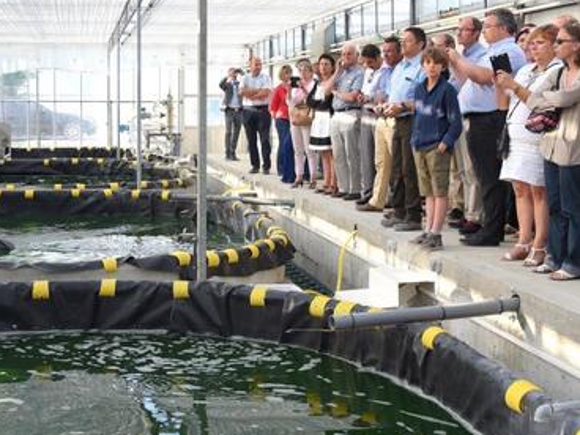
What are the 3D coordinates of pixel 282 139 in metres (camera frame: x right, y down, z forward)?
(-0.09, -0.97, 13.38)

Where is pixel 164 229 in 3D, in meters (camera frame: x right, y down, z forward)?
(-1.46, 0.14, 12.46)

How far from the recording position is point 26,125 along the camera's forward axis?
1210 inches

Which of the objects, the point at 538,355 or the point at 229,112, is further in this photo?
the point at 229,112

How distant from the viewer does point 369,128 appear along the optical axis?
9555mm

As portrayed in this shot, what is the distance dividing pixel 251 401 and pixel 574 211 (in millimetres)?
1949

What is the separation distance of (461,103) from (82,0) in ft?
43.9

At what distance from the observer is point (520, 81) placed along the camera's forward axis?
6.61 metres

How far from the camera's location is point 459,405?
16.2ft

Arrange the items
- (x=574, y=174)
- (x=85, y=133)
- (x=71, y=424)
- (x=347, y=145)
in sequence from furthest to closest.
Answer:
(x=85, y=133), (x=347, y=145), (x=574, y=174), (x=71, y=424)

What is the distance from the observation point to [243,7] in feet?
63.3

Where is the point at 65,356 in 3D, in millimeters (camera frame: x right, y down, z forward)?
(-1290, 801, 6114)

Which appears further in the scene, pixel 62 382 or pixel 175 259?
pixel 175 259

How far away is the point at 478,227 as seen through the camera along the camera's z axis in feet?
24.9

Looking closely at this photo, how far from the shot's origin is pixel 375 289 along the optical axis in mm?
6338

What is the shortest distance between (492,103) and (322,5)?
1236 cm

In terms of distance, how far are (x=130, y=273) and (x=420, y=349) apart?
8.80 ft

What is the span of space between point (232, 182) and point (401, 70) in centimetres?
865

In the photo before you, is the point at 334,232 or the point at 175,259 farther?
the point at 334,232

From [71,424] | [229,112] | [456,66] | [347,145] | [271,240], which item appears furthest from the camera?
[229,112]

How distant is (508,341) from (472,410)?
68 centimetres

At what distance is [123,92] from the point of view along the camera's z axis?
1403 inches

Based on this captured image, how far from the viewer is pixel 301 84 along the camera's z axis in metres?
12.2
